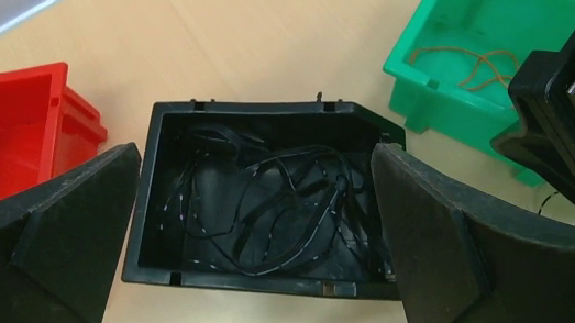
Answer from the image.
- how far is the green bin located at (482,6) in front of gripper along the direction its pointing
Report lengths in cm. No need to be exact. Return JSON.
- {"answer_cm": 20}
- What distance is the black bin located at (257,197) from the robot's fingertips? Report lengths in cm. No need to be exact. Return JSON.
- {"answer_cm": 20}
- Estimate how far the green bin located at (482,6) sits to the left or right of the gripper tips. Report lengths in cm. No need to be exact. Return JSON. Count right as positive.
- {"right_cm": 18}
